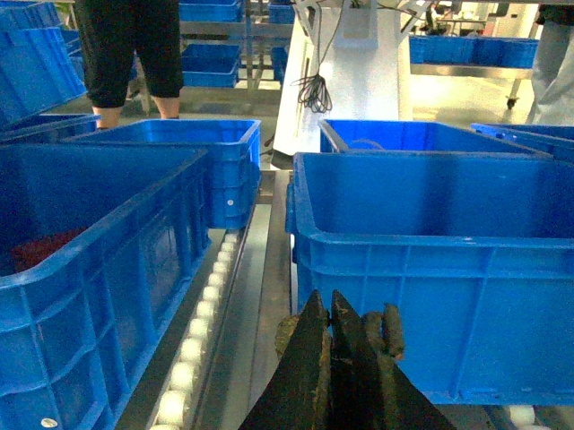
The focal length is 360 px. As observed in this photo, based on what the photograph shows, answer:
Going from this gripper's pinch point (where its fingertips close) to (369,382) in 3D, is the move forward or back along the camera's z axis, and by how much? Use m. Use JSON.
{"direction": "back", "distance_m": 0.031}

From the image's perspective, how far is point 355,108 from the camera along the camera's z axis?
1.288m

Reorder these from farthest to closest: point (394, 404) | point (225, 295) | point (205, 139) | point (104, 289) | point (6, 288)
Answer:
point (205, 139) > point (225, 295) > point (104, 289) > point (6, 288) > point (394, 404)

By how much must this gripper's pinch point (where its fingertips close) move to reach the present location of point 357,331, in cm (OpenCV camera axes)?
(0.5, 0.1, -1.9)

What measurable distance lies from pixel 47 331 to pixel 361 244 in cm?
20.6

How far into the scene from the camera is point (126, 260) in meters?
0.314

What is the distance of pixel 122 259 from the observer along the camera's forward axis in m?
0.304

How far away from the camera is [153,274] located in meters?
0.384

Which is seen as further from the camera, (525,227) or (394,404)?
(525,227)

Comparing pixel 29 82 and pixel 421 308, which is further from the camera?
pixel 29 82

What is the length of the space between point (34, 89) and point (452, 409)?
0.974 m

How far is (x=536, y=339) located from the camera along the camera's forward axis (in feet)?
0.980

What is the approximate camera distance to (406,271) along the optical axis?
265 mm

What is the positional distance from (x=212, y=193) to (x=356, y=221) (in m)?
0.256

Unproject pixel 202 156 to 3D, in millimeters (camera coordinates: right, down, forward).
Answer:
(-139, -99, 533)

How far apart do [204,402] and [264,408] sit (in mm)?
346

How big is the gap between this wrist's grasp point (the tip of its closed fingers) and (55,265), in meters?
0.187

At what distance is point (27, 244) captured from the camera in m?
0.545

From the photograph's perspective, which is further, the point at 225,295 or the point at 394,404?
the point at 225,295

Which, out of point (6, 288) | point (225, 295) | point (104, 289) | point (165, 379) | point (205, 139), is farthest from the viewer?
point (205, 139)

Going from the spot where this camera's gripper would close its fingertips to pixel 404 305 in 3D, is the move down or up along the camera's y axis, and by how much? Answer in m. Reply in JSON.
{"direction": "down", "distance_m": 0.040}

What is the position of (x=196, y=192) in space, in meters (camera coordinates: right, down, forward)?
(-0.145, -0.046, 0.527)

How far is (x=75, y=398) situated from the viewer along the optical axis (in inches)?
10.00

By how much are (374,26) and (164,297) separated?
45.25 inches

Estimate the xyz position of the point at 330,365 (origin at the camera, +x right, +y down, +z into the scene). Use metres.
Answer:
(0.008, 0.032, 0.083)

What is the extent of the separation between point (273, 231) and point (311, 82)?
2.533 feet

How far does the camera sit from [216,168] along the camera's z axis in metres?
0.626
